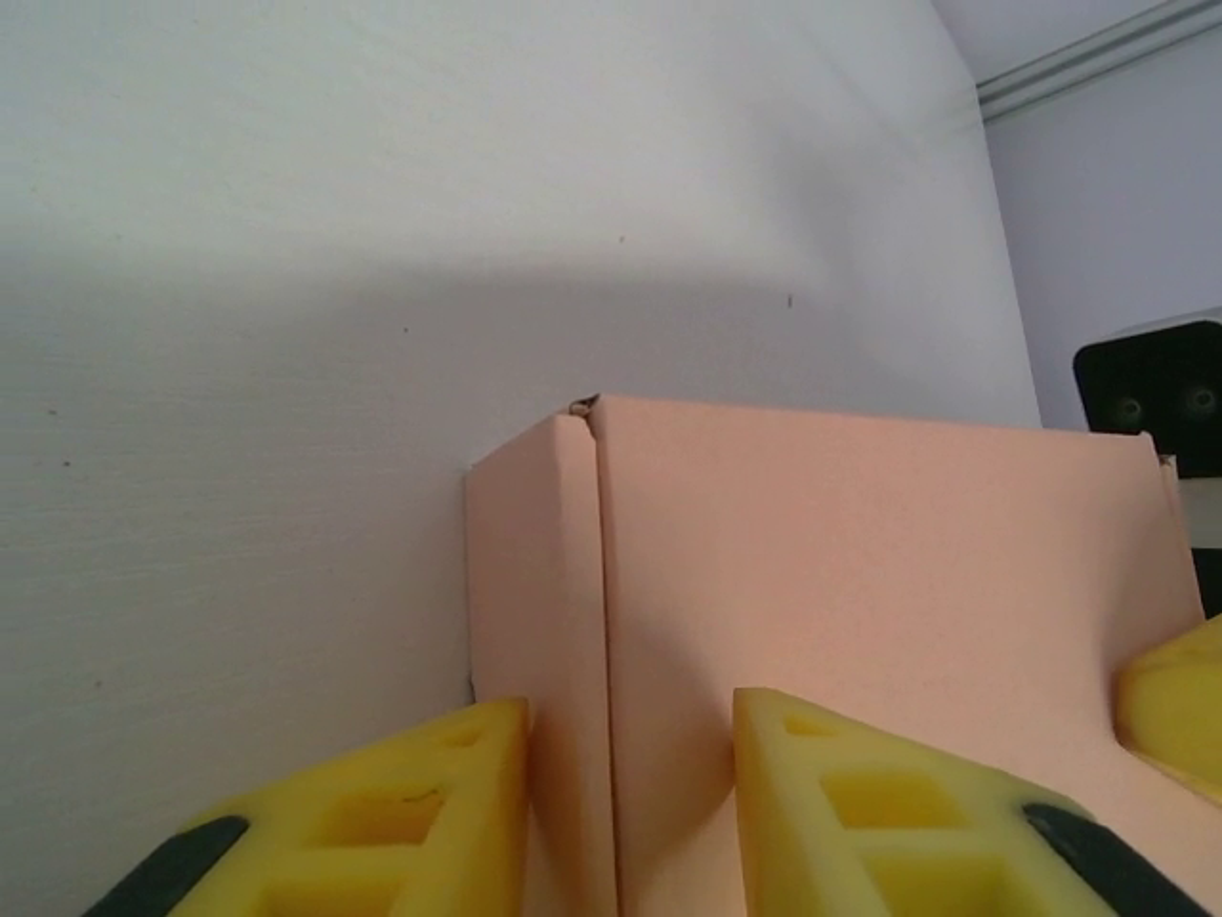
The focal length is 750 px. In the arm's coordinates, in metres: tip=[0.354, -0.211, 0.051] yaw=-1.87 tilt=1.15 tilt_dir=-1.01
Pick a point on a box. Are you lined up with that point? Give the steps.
Box: pixel (860, 554)
Where the gripper would land if it went straight down: (620, 736)
Error right in the picture ≈ 0.034 m
Error up in the picture ≈ 0.025 m
Picture right, in the arm's axes = (cos(yaw), sin(yaw)) = (cos(-1.87), sin(-1.87)) = (-0.295, -0.956)
Picture up, in the arm's axes = (-sin(yaw), cos(yaw)) = (0.956, -0.295)
Move = error right * picture right + error up * picture up = 0.034 * (-0.295, -0.956) + 0.025 * (0.956, -0.295) = (0.014, -0.040) m
Goal = tip + move = (0.354, -0.211) + (0.014, -0.040) = (0.368, -0.251) m
Distance to move = sqrt(0.014^2 + (-0.040)^2) = 0.042 m
Lined up (within 0.02 m)? 0.042 >= 0.02, so no
